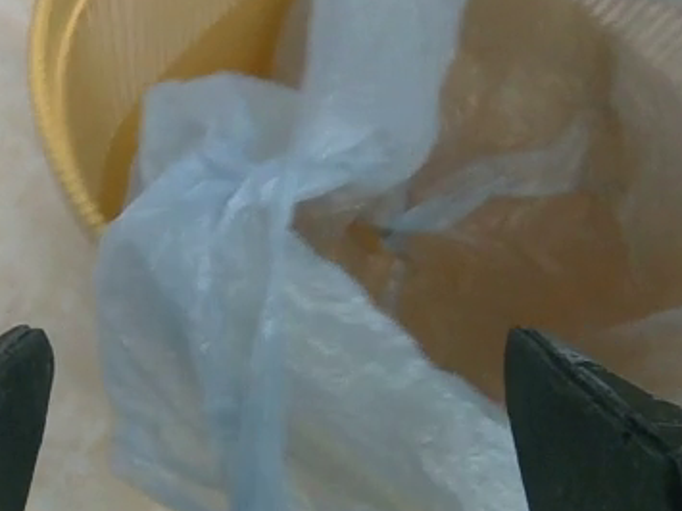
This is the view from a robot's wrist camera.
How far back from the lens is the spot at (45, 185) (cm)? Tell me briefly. Looks like 48.6 centimetres.
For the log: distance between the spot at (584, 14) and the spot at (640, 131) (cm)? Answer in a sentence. They're about 5.7 centimetres apart.
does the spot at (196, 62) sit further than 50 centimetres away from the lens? no
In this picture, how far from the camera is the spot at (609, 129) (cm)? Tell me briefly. Roughly 37.8 centimetres from the viewpoint.
